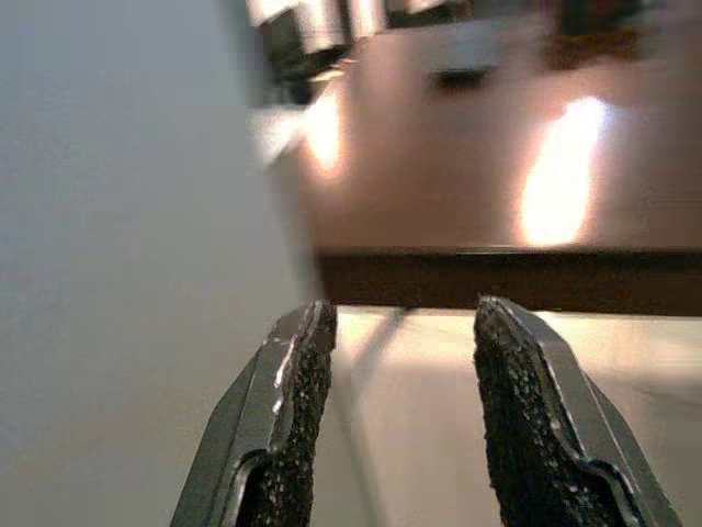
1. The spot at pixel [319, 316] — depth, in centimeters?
about 10 centimeters
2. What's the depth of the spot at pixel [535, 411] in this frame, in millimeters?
about 74 millimeters
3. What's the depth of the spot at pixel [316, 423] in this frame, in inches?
about 4 inches
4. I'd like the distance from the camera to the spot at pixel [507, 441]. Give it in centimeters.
about 8 centimeters
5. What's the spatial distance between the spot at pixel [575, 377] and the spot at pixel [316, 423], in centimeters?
about 5 centimeters
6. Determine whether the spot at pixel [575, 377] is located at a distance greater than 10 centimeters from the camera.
no
